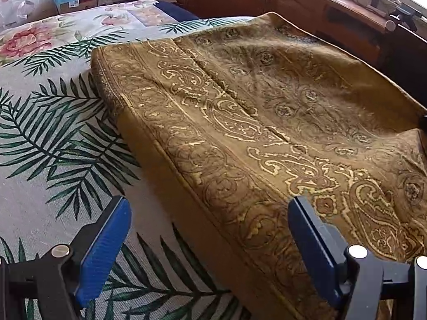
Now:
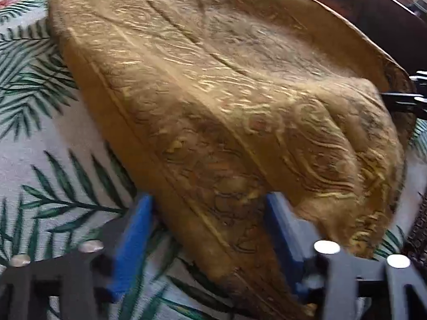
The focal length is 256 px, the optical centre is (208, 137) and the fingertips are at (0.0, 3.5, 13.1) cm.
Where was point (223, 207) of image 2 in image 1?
[299, 285]
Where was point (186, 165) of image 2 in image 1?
[264, 249]
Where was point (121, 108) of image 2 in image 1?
[194, 194]
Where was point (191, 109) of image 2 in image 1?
[264, 195]
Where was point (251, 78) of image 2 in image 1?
[309, 155]
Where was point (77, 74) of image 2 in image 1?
[137, 150]
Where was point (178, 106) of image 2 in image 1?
[251, 193]
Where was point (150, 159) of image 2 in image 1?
[228, 245]
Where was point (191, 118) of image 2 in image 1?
[265, 204]
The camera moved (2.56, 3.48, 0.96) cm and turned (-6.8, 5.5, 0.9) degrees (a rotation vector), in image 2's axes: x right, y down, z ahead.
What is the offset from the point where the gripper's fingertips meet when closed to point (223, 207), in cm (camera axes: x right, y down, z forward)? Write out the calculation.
Match in image 1: (299, 285)
Lens distortion: too large to triangulate
Depth by eye ~ 10.7 cm
Right of the camera = (x - centre x) * depth / focal length = (223 - 208) * 10.7 / 256 = 0.6 cm
Down from the camera = (y - centre y) * depth / focal length = (207 - 137) * 10.7 / 256 = 2.9 cm
Offset = (right, down, depth) - fingertips = (0.6, 2.9, 10.7) - (0.0, 3.5, 13.1) = (0.6, -0.6, -2.4) cm
If I closed now, would that point be between the fingertips? maybe
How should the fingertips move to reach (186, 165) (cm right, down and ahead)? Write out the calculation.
Match in image 1: (264, 249)
Lens distortion: too large to triangulate
Depth by eye ~ 11.5 cm
Right of the camera = (x - centre x) * depth / focal length = (186 - 208) * 11.5 / 256 = -1.0 cm
Down from the camera = (y - centre y) * depth / focal length = (165 - 137) * 11.5 / 256 = 1.3 cm
Offset = (right, down, depth) - fingertips = (-1.0, 1.3, 11.5) - (0.0, 3.5, 13.1) = (-1.0, -2.2, -1.6) cm
If I closed now, would that point be between the fingertips? no
